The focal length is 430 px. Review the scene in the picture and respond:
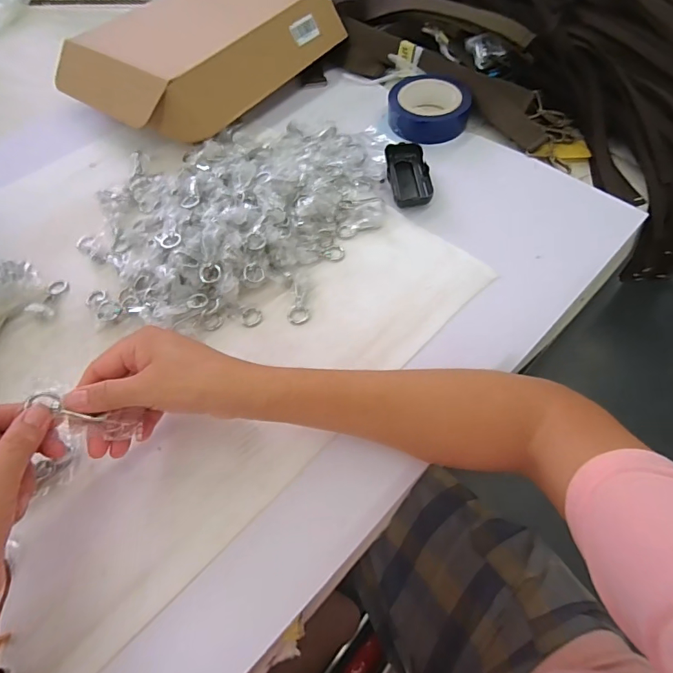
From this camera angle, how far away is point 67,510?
0.400m

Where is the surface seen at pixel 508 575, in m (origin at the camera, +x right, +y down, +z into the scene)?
(0.188, 0.256, 0.484)

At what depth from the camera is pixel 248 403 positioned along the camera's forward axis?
350 mm

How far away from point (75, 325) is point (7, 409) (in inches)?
6.91

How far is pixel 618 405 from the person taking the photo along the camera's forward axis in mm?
1268

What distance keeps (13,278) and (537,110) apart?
692 millimetres

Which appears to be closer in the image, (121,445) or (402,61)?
(121,445)

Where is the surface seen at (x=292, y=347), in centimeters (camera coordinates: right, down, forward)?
(-4.5, 1.0, 46.1)

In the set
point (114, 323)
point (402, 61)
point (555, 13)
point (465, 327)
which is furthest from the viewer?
point (402, 61)

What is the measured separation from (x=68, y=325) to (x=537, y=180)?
59.6 centimetres

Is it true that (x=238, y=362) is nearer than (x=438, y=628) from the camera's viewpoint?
Yes

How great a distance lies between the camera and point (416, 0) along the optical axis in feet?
2.063

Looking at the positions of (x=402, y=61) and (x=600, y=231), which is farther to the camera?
(x=402, y=61)

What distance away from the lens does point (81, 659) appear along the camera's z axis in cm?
34.1

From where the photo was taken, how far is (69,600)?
1.190 ft

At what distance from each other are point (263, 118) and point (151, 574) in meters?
0.603

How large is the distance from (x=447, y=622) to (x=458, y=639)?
0.055ft

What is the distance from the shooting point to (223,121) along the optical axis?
0.605 metres

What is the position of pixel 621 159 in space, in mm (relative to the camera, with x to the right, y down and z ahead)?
(384, -240, 549)

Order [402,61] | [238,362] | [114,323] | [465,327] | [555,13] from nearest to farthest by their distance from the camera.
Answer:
1. [238,362]
2. [465,327]
3. [114,323]
4. [555,13]
5. [402,61]

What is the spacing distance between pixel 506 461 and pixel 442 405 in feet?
0.209

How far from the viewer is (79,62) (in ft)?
2.149

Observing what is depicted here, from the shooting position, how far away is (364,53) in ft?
2.264
